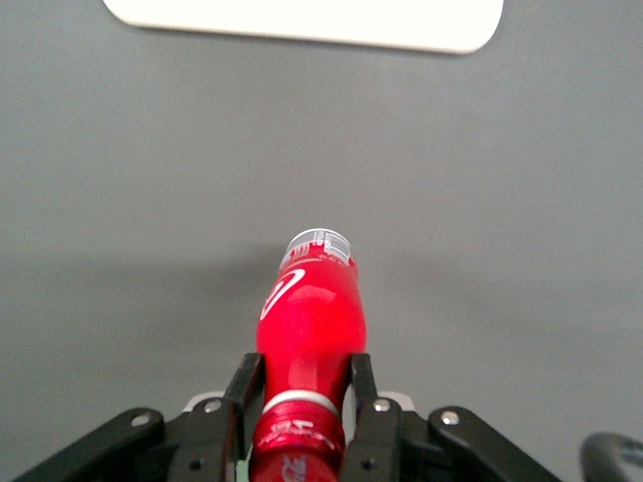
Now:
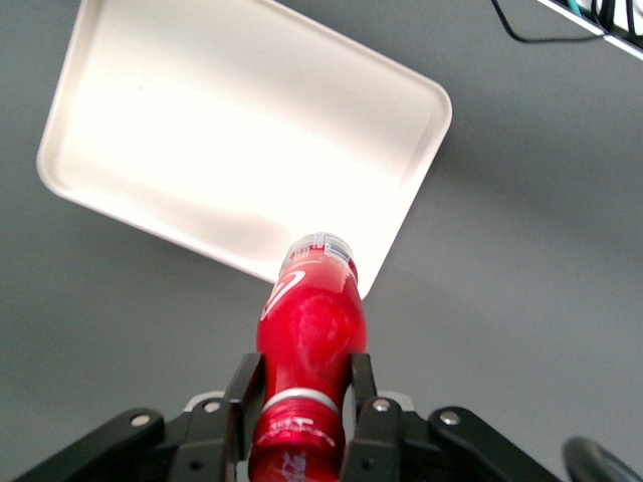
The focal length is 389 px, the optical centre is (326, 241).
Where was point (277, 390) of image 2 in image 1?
moved
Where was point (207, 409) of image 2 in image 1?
on the gripper
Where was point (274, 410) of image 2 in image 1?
moved
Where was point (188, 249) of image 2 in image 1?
[283, 34]
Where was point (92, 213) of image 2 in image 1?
[171, 28]
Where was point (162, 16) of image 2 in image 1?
out of view
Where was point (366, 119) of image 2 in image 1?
out of view
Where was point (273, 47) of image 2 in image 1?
out of view
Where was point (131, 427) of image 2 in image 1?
on the gripper
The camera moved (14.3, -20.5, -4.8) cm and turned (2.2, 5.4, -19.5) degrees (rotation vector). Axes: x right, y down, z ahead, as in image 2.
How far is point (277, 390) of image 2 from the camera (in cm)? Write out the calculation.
Match in image 1: it moved, so can't triangulate
Estimated depth ≈ 13.6 cm
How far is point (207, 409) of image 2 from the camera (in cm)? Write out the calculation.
Match in image 1: it moves with the camera, so can't triangulate
Estimated depth ≈ 10.9 cm
